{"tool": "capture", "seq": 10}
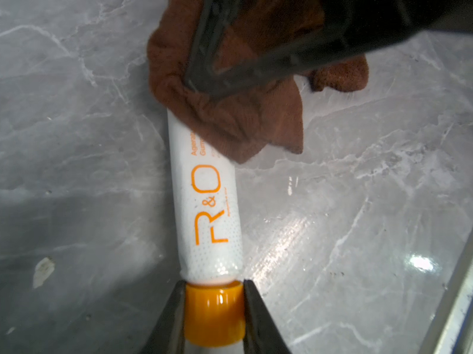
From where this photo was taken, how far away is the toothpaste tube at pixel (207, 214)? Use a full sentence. The toothpaste tube at pixel (207, 214) has a depth from the camera of 94 mm.
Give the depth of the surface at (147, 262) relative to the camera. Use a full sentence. Seen from the camera, the surface at (147, 262) lies at a depth of 106 mm.
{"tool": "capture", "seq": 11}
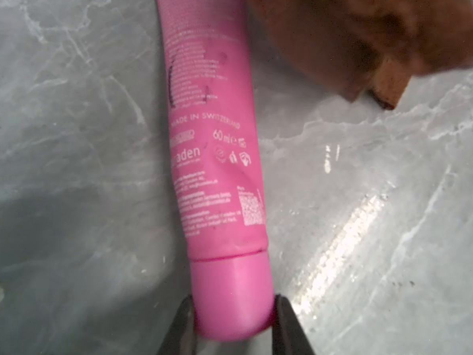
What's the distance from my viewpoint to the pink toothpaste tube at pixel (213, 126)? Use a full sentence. The camera is separated from the pink toothpaste tube at pixel (213, 126) by 102 mm.
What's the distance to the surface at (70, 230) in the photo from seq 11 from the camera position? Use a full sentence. The range from the camera to the surface at (70, 230) in the photo from seq 11 is 113 mm.
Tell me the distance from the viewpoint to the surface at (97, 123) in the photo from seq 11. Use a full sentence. The scene depth at the surface at (97, 123) in the photo from seq 11 is 119 mm.
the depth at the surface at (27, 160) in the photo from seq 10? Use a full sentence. From where the picture was taken, the surface at (27, 160) in the photo from seq 10 is about 101 mm away.
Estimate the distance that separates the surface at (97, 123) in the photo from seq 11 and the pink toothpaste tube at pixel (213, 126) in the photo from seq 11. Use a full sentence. The surface at (97, 123) in the photo from seq 11 and the pink toothpaste tube at pixel (213, 126) in the photo from seq 11 are 56 mm apart.
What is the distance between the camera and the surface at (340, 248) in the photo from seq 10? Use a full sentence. The camera's distance to the surface at (340, 248) in the photo from seq 10 comes out to 139 mm.
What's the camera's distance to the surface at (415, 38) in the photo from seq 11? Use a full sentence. Measured from the camera, the surface at (415, 38) in the photo from seq 11 is 66 mm away.
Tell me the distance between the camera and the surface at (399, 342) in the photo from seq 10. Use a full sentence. Along the camera's viewing axis, the surface at (399, 342) in the photo from seq 10 is 134 mm out.
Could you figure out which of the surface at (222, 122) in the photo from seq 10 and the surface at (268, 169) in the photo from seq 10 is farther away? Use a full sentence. Seen from the camera, of the surface at (222, 122) in the photo from seq 10 and the surface at (268, 169) in the photo from seq 10 the further one is the surface at (268, 169) in the photo from seq 10.
